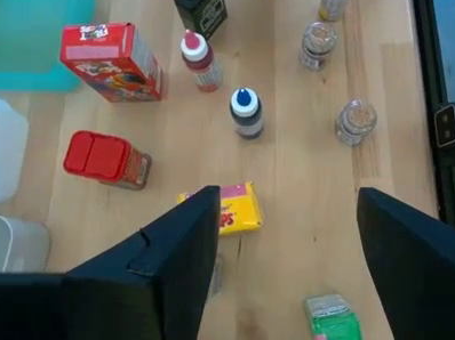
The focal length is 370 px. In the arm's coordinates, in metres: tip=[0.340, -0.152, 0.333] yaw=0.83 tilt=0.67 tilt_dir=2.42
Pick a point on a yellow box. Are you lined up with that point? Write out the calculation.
Yellow box: at (236, 207)
Where the gripper would land if it went straight down: (270, 245)
Gap right in the picture ≈ -0.031 m
Gap up in the picture ≈ 0.028 m
Picture right, in the arm's axes = (cos(yaw), sin(yaw)) = (cos(0.83), sin(0.83)) = (0.675, 0.738)
Picture up, in the arm's axes = (-sin(yaw), cos(yaw)) = (-0.738, 0.675)
Move = gap right × picture right + gap up × picture up = -0.031 × (0.675, 0.738) + 0.028 × (-0.738, 0.675) = (-0.042, -0.004) m
New position = tip + move = (0.340, -0.152) + (-0.042, -0.004) = (0.298, -0.156) m
Distance to move = √((-0.042)² + (-0.004)²) = 0.042 m
Lined up (within 0.02 m)? 0.042 ≥ 0.02, so no
